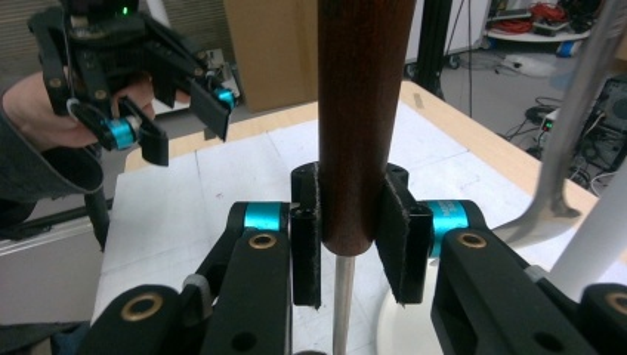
[request] What's the distance from my viewpoint to the point at (89, 117)? Answer in centimeters. Number only.
[reply] 17.6
[request] I'm trying to figure out if the point at (364, 120) or the point at (185, 82) is closer to the camera. Which?
[reply] point at (364, 120)
[request] Find the difference in distance from the camera, the point at (6, 271) versus the point at (58, 191). Answer in centimeters. Number only.
[reply] 91.2
